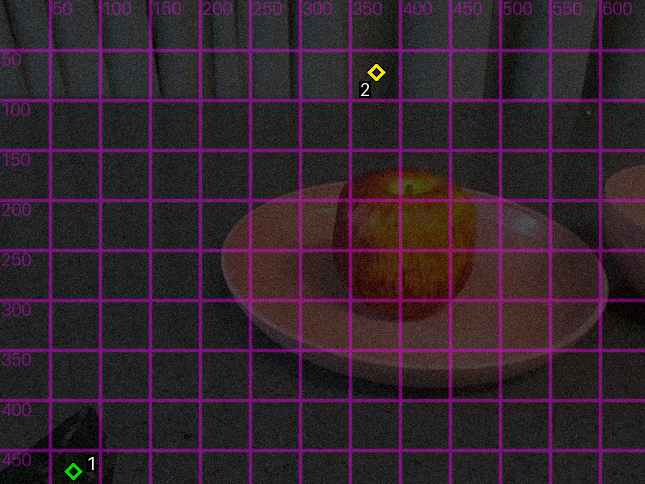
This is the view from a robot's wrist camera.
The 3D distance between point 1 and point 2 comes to 70.4 centimeters.
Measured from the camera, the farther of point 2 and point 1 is point 2.
